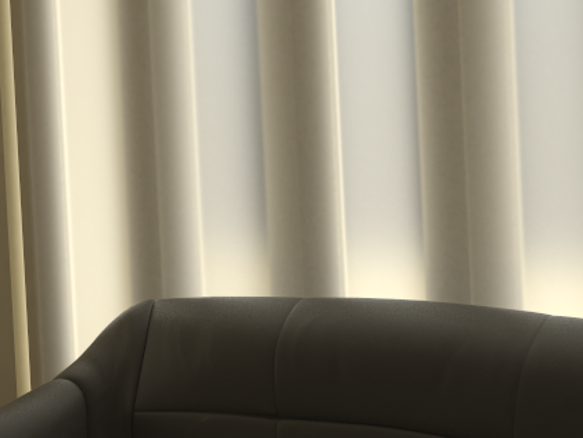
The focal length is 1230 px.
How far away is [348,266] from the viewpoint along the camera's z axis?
3778 mm

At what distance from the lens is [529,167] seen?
11.3 feet

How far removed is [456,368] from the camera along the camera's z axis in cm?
320

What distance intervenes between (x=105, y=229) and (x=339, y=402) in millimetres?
1258

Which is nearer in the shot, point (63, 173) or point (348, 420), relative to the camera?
point (348, 420)

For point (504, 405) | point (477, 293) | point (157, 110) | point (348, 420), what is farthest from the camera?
point (157, 110)

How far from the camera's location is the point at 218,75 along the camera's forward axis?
3.93 meters

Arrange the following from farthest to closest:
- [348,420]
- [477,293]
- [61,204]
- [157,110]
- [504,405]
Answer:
[61,204] → [157,110] → [477,293] → [348,420] → [504,405]

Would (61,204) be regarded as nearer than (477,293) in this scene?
No

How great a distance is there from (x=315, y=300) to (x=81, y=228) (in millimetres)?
1097

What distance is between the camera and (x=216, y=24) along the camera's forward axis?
3906 mm

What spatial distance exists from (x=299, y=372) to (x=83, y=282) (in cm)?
119

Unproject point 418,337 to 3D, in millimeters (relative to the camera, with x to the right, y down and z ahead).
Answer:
(332, 307, 3293)

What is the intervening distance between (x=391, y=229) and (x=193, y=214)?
72 centimetres

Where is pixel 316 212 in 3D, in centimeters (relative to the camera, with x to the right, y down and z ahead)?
(8, -2, 381)

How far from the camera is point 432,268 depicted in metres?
3.64

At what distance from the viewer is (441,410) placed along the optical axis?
3.21 metres

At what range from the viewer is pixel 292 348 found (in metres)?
3.45

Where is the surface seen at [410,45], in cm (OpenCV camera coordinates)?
(35, -51, 358)

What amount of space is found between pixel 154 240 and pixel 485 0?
4.60 ft

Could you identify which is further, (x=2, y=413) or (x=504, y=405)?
(x=2, y=413)

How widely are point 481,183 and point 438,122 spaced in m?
0.21

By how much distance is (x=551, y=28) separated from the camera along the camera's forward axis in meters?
3.36
